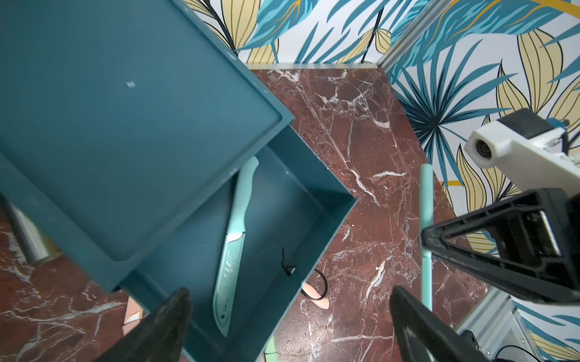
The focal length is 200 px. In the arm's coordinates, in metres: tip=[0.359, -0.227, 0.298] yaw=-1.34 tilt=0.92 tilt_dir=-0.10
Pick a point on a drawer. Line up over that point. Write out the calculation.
Drawer: pixel (301, 202)
Spot straight below the gripper: (239, 280)
Gap right in the picture ~ 0.068 m
Gap up in the picture ~ 0.082 m
Picture right, in the arm's axes = (cos(yaw), sin(yaw)) = (cos(-1.34), sin(-1.34)) = (0.229, -0.973)
Picture up, in the arm's axes = (-sin(yaw), cos(yaw)) = (0.973, 0.229)
Move = gap right * picture right + gap up * picture up = 0.068 * (0.229, -0.973) + 0.082 * (0.973, 0.229) = (0.095, -0.047) m
Goal = tip + move = (0.359, -0.227) + (0.095, -0.047) = (0.454, -0.274) m
Distance to move = sqrt(0.095**2 + (-0.047)**2) = 0.106 m
Already lined up (within 0.02 m)? 0.106 >= 0.02, so no
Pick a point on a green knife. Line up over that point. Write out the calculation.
Green knife: pixel (224, 292)
Spot straight below the gripper: (239, 280)
Gap right in the picture ~ -0.013 m
Gap up in the picture ~ -0.009 m
Picture right, in the arm's axes = (cos(yaw), sin(yaw)) = (cos(-1.34), sin(-1.34)) = (0.229, -0.973)
Picture up, in the arm's axes = (-sin(yaw), cos(yaw)) = (0.973, 0.229)
Move = gap right * picture right + gap up * picture up = -0.013 * (0.229, -0.973) + (-0.009) * (0.973, 0.229) = (-0.012, 0.011) m
Goal = tip + move = (0.359, -0.227) + (-0.012, 0.011) = (0.347, -0.216) m
Distance to move = sqrt((-0.012)**2 + 0.011**2) = 0.016 m
Already lined up (within 0.02 m)? 0.016 < 0.02, so yes
